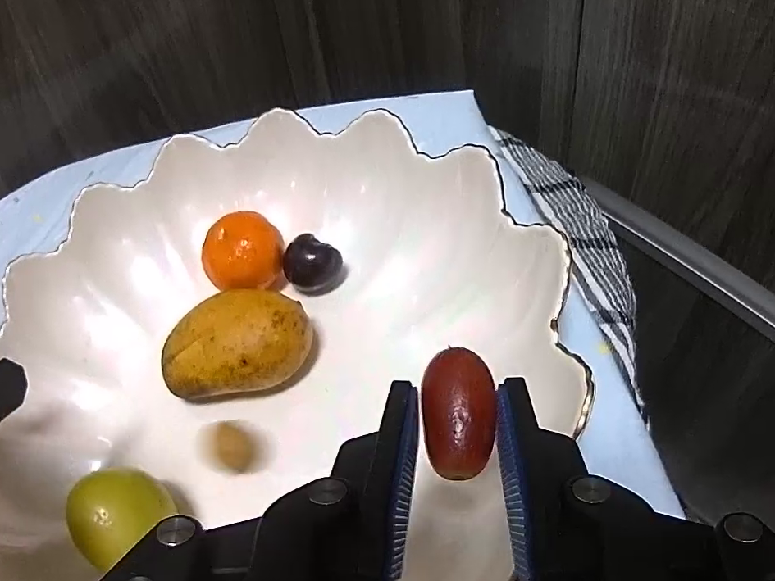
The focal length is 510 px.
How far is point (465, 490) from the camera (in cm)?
16.7
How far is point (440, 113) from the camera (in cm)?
35.7
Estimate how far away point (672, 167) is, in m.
0.313
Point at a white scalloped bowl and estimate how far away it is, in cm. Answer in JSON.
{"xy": [440, 265], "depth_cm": 23.3}
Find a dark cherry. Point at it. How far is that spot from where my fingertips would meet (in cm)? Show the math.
Where the fingertips would meet: pixel (459, 400), depth: about 12.9 cm
Dark cherry: pixel (313, 265), depth: about 24.0 cm
Ahead = object depth - fingertip depth = 24.0 - 12.9 = 11.1 cm
Right of the fingertips: about -7.0 cm
Down from the fingertips: about -3.5 cm
Distance = sqrt(ahead^2 + right^2 + down^2) = sqrt(11.1^2 + (-7.0)^2 + (-3.5)^2) = 13.6 cm
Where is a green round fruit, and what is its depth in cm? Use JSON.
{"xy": [112, 506], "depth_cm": 13.4}
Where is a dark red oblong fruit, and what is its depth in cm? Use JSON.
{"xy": [458, 398], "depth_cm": 11.2}
